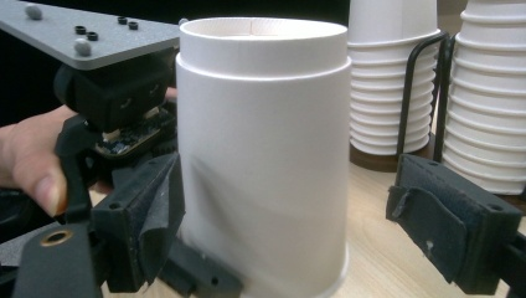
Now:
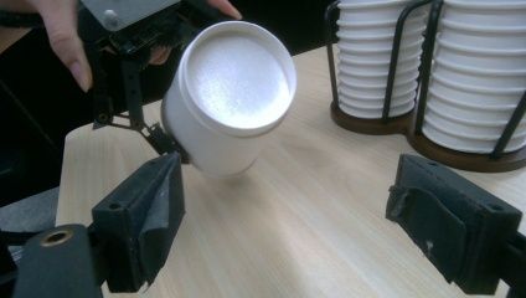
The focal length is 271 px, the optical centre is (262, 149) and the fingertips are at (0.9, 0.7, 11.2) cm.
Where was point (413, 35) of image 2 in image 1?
[425, 72]
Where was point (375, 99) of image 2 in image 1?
[389, 136]
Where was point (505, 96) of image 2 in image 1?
out of view
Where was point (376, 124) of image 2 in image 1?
[391, 161]
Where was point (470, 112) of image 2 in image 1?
[493, 152]
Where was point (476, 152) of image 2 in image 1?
[504, 193]
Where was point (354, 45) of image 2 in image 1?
[365, 83]
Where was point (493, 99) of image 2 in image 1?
[515, 141]
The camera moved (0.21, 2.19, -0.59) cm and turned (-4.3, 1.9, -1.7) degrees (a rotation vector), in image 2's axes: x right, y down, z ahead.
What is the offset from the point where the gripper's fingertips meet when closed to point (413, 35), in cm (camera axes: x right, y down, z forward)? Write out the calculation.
In image 1: (425, 72)
Lens distortion: small
Without the rotation = (425, 72) rotated by (4.3, -1.9, 1.7) degrees = (419, 56)
Disparity in y = 56 − 35 = 21 px
Pixels from centre = 56 − 149 = -93 px
Depth = (focal length × move down − pixels from centre × move ahead) ÷ disparity = (271 × 2.19 − (-93) × (-0.59)) ÷ 21 = (593.49 − 54.87) ÷ 21 = 538.62 ÷ 21 = 25.6 cm
Right of the camera ≈ 14.4 cm
Down from the camera ≈ -10.9 cm
From the fingertips = (right, down, depth) − fingertips = (14.4, -10.9, 25.6) − (0.9, 0.7, 11.2) = (13.5, -11.6, 14.4) cm
Is that point where the fingertips would close? no
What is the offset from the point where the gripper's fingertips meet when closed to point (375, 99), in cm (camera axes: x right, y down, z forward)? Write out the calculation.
In image 1: (389, 136)
Lens distortion: small
Without the rotation = (389, 136) rotated by (4.3, -1.9, 1.7) degrees = (380, 119)
Disparity in y = 119 − 99 = 20 px
Pixels from centre = 119 − 149 = -30 px
Depth = (focal length × move down − pixels from centre × move ahead) ÷ disparity = (271 × 2.19 − (-30) × (-0.59)) ÷ 20 = (593.49 − 17.7) ÷ 20 = 575.79 ÷ 20 = 28.8 cm
Right of the camera = (x − centre x) × depth ÷ focal length = (375 − 262) × 28.8 ÷ 271 = 12.0 cm
Down from the camera = (y − centre y) × depth ÷ focal length = (99 − 149) × 28.8 ÷ 271 = -5.3 cm
From the fingertips = (right, down, depth) − fingertips = (12.0, -5.3, 28.8) − (0.9, 0.7, 11.2) = (11.1, -6.0, 17.6) cm
Is that point where the fingertips would close? no
